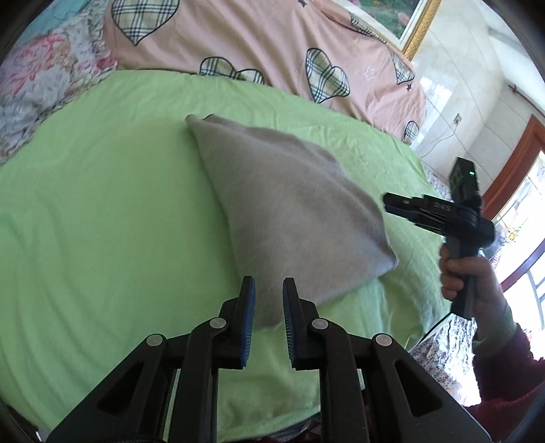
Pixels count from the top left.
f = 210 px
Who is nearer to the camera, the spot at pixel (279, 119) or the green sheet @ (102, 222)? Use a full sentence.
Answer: Of the spot at pixel (279, 119) and the green sheet @ (102, 222), nearest the camera position is the green sheet @ (102, 222).
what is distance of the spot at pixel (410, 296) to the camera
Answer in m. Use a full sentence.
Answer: The spot at pixel (410, 296) sits 0.268 meters from the camera.
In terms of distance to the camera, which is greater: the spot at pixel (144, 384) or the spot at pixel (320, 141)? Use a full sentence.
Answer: For the spot at pixel (144, 384) versus the spot at pixel (320, 141), the deeper object is the spot at pixel (320, 141).
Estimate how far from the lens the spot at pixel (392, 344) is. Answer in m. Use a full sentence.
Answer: The camera's distance to the spot at pixel (392, 344) comes out to 0.061 meters.
